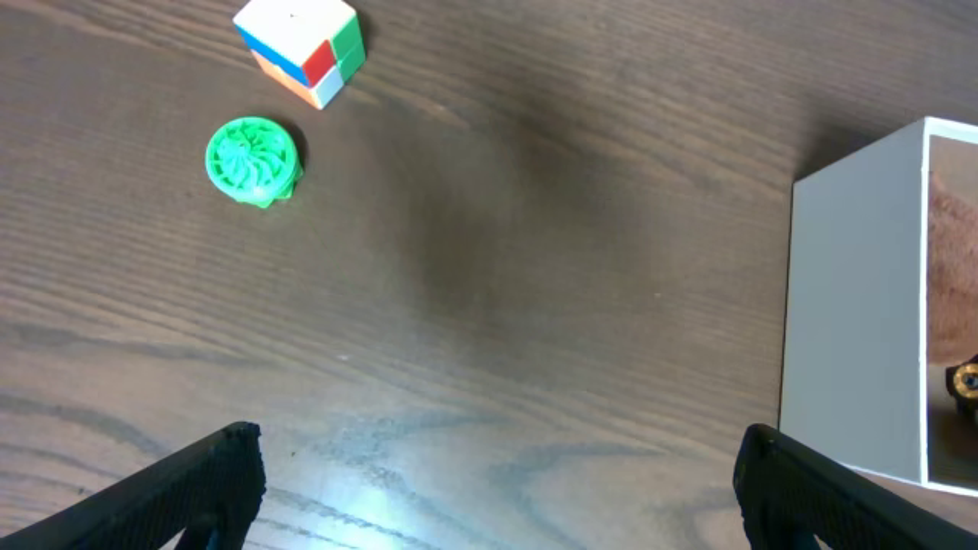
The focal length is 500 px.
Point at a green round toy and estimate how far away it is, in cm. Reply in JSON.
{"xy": [252, 153], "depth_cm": 29.5}
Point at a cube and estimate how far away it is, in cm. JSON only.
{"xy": [300, 32], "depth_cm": 28.3}
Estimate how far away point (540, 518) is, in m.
0.300
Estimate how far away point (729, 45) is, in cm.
37.2
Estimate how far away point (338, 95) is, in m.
0.333
